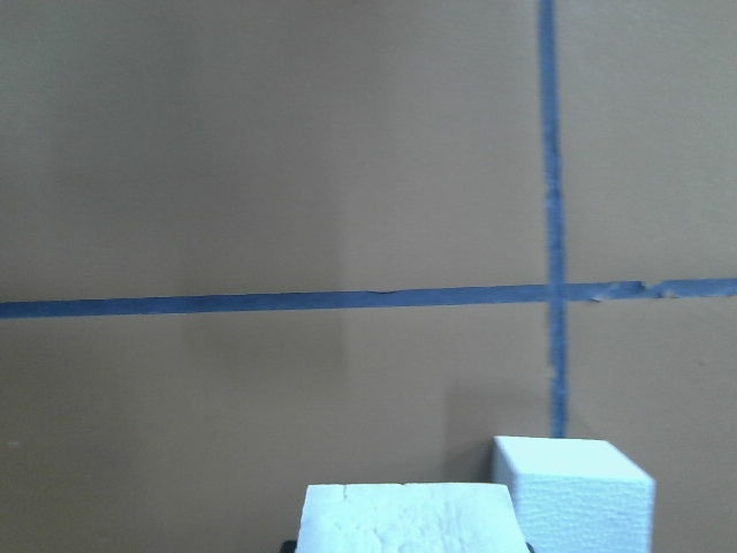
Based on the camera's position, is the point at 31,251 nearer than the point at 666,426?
No

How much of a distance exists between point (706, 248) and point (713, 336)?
1.94 inches

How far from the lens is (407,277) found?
0.305 meters

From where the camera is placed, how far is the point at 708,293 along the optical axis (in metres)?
0.296

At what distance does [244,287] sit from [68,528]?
17.5cm

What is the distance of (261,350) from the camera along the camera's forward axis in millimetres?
308

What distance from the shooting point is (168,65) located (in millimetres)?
315

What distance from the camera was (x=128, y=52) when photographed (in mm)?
316

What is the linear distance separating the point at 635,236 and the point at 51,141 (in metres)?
0.343

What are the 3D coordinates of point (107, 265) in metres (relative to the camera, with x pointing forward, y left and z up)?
(0.314, 0.153, 0.008)

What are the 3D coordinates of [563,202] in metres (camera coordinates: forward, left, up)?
(0.301, -0.109, 0.044)

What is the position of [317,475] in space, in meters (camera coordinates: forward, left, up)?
(0.304, 0.029, -0.111)

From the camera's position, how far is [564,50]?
11.95 inches

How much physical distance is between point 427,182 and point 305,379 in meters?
0.132

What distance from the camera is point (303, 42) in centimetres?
31.1

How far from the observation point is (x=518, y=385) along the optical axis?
300mm

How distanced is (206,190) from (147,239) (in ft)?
0.146

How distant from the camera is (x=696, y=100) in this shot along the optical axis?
0.299 metres

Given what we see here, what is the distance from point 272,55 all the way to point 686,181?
0.246m
